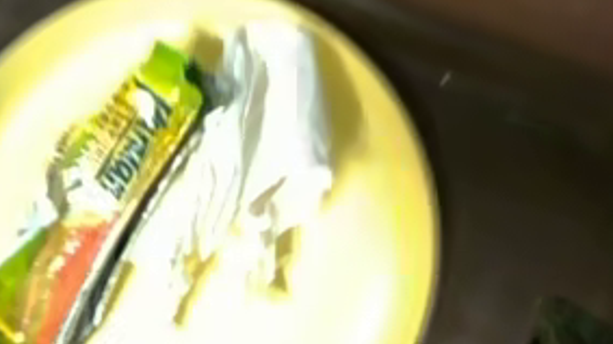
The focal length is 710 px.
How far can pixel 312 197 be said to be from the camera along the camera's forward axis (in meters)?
0.25

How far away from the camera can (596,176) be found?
0.27 metres

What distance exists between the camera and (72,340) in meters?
0.25

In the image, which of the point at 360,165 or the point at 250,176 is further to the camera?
the point at 360,165

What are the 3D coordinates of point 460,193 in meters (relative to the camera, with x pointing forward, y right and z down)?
(0.269, 0.054, 0.007)

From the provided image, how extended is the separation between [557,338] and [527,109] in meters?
0.20

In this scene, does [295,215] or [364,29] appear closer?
[295,215]

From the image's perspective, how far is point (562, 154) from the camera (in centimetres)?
27.1

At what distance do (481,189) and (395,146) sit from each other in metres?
0.04

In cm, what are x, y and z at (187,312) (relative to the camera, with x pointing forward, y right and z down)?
(25.8, -4.4, 5.1)

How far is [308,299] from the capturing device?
258 mm

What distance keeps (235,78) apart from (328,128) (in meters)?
0.04

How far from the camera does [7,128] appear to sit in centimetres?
26.7

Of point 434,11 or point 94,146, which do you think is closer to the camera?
point 94,146

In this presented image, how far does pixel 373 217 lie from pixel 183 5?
0.11 meters

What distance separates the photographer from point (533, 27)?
0.28m

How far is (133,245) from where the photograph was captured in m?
0.24
